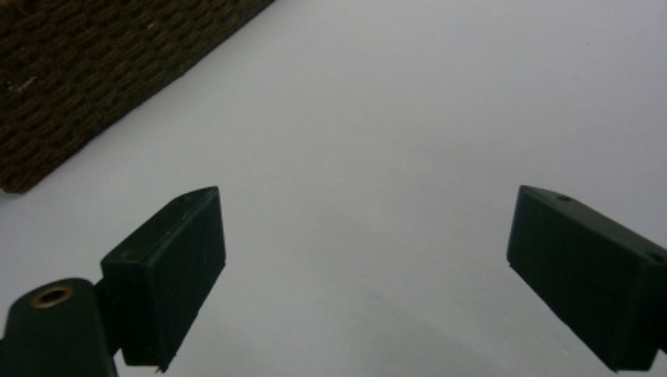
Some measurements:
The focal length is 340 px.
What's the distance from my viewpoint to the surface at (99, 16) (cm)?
29.6 centimetres

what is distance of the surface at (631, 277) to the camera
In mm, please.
63 millimetres

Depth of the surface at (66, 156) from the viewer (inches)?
12.6 inches

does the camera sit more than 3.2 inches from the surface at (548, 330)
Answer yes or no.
Yes

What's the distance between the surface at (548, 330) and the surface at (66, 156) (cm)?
39.7 centimetres

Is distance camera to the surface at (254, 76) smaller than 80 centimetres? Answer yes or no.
Yes

